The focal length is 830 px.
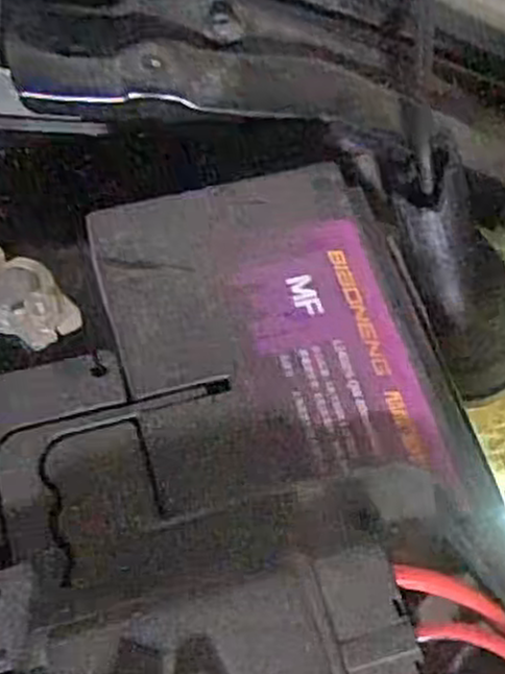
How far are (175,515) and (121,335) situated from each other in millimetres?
67

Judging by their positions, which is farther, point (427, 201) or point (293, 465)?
point (427, 201)

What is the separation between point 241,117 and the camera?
0.336m

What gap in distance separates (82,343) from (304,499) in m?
0.088

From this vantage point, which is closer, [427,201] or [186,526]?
[186,526]

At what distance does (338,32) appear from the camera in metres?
0.365

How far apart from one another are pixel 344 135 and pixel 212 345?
0.119 meters

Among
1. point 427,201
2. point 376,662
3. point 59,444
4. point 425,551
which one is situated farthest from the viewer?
point 427,201

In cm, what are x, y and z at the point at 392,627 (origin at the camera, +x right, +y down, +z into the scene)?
(3.5, 7.2, 19.9)

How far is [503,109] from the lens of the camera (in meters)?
0.342

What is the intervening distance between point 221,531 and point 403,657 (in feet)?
0.188

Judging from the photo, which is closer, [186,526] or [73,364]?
[186,526]

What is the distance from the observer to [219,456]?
0.780ft

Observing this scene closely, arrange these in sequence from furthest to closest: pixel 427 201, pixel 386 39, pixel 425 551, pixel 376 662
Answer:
pixel 386 39 > pixel 427 201 > pixel 425 551 > pixel 376 662

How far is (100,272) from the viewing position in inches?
10.79

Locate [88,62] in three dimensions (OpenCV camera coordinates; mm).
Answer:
(-64, -106, 342)

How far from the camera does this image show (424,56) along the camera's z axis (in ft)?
1.153

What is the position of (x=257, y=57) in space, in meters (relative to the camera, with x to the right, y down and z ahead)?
(0.002, -0.111, 0.348)

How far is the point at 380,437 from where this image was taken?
24.4cm

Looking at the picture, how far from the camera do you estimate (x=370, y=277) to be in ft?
0.903

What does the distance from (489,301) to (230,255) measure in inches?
4.27

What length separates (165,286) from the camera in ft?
0.895

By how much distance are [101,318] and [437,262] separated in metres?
0.126
